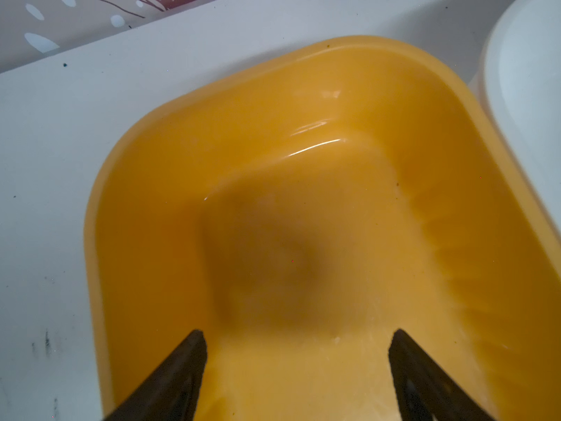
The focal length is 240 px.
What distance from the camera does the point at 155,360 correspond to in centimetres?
10.9

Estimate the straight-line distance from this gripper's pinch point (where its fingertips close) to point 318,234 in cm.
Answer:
6.5

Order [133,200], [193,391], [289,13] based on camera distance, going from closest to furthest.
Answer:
[193,391] → [133,200] → [289,13]

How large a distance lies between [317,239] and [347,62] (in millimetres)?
90

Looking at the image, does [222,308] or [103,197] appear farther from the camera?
[222,308]

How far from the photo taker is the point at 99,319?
0.310 ft

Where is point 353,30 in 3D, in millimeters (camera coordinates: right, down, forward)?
(56, -128, 173)

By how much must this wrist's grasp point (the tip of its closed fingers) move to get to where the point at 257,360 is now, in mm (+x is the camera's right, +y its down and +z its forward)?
(-18, 33, 46)

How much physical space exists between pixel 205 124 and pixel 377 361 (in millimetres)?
149

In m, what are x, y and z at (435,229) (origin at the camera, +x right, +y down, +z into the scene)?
(0.084, 0.009, 0.122)

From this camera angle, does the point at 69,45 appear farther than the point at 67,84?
Yes

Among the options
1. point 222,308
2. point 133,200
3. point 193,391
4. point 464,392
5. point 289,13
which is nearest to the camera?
point 464,392

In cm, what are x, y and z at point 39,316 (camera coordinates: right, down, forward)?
(-16.2, 6.7, 17.1)

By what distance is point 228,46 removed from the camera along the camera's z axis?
0.19 m

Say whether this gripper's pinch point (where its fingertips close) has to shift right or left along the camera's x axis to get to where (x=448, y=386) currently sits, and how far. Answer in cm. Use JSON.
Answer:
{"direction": "right", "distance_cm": 4.1}

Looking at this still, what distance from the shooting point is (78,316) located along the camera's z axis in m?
0.17

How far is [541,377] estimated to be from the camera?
3.38 inches

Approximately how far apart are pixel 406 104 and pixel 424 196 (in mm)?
46

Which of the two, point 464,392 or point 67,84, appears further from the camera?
point 67,84

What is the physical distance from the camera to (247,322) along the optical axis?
14.5 cm

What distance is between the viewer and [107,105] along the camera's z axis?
0.20 m

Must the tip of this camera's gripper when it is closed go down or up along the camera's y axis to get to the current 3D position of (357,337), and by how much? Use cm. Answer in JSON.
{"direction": "down", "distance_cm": 1.9}

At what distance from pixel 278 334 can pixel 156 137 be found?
0.387 ft

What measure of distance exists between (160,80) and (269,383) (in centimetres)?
21.6

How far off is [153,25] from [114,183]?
0.17m

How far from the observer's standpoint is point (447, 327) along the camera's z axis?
0.414 ft

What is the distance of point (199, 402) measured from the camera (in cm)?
12.6
